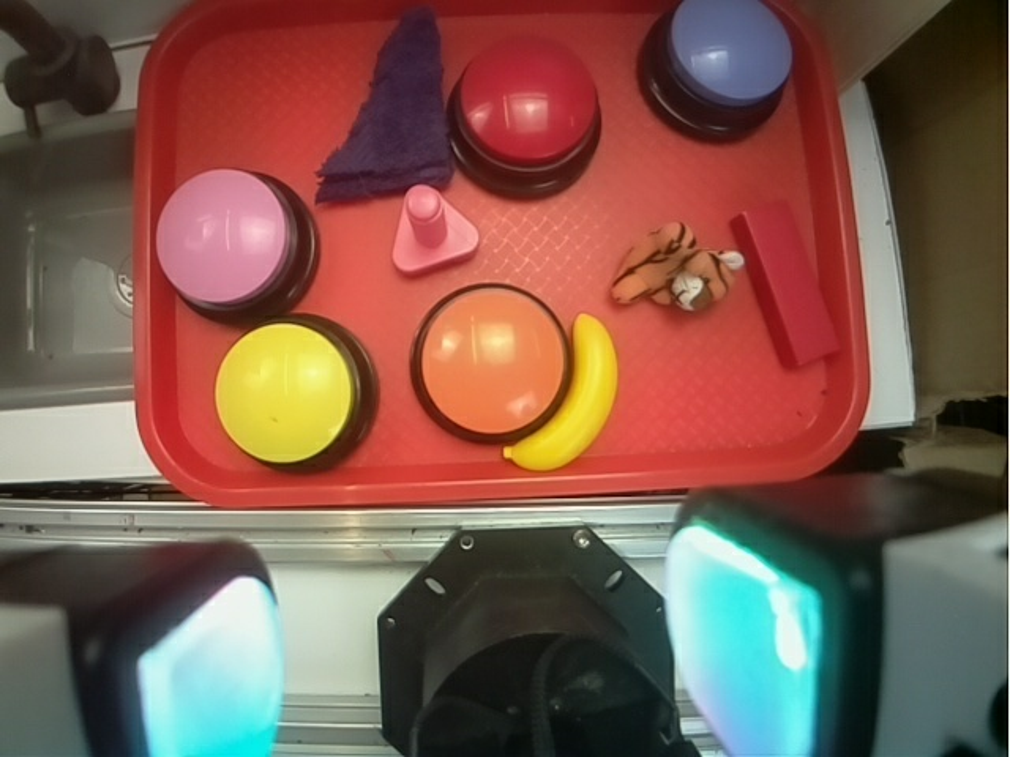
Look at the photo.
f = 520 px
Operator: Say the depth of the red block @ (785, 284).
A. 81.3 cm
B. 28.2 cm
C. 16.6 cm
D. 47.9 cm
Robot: B.
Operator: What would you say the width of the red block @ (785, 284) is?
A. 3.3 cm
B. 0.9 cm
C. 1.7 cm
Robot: A.
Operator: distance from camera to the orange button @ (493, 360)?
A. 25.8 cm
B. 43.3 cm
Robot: A.
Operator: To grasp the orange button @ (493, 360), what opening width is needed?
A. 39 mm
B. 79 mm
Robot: B.
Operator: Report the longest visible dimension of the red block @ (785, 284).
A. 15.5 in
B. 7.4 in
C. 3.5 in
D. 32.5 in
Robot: C.
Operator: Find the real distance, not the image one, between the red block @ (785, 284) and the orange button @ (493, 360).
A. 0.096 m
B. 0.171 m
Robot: B.
